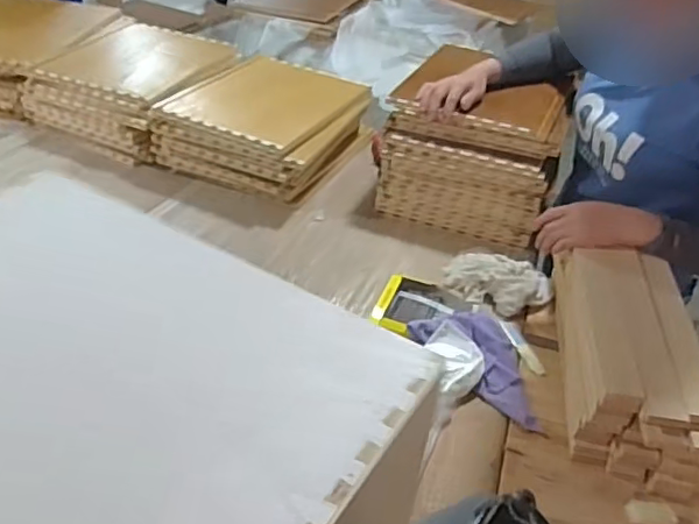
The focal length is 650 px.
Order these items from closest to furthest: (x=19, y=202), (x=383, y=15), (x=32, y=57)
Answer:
(x=19, y=202)
(x=32, y=57)
(x=383, y=15)

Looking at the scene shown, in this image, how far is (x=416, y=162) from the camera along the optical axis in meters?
1.092

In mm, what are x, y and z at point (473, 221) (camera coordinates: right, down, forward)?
(213, -69, 1112)

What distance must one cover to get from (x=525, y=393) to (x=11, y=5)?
4.506 feet

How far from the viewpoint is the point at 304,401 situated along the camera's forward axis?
0.539 m

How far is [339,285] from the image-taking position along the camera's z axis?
1.009 m

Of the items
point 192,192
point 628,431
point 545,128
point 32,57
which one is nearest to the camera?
point 628,431

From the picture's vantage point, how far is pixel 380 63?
1845 millimetres

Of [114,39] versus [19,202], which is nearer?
[19,202]

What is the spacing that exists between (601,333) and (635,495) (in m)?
0.192

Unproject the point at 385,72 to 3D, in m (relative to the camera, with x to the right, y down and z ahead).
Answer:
(0.100, -0.531, 1.821)

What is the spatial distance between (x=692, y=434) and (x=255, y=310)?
45.9 centimetres

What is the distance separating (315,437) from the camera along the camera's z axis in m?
0.550

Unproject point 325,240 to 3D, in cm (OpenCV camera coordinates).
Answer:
(-4.0, -3.6, 108.8)

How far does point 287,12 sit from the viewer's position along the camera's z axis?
2149 mm

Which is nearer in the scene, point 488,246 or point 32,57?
point 488,246

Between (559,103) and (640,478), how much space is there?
66.2cm

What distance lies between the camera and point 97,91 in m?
1.210

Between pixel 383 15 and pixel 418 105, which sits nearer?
pixel 418 105

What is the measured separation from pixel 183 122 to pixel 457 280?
55.3cm

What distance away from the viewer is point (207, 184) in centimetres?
120.8

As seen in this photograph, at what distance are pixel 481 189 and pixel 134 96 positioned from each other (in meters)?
0.642

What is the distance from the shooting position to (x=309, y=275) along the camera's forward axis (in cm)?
102.6
